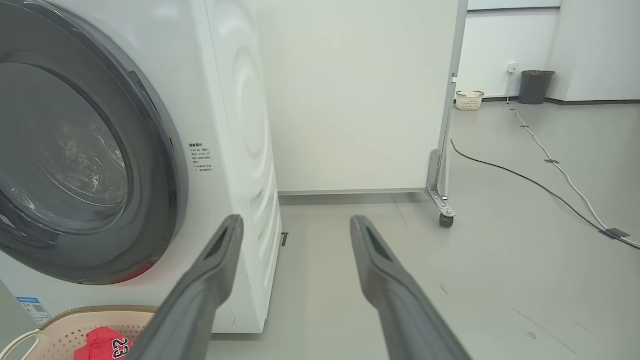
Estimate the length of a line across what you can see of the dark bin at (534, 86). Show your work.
True span ~ 24.4 cm
Opposite edges: (519, 84), (547, 88)
Apparent span = sqrt((547 - 519)**2 + (88 - 84)**2) = 28 px
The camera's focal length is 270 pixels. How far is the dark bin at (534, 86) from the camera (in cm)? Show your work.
Distance = focal length * true span / apparent span = 270 * 24.4 / 28 = 235.3 cm
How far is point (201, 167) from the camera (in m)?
0.423
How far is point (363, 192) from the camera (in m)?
1.119
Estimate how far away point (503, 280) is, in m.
0.734
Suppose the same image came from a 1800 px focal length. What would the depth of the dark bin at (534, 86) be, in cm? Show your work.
Distance = focal length * true span / apparent span = 1800 * 24.4 / 28 = 1568.6 cm
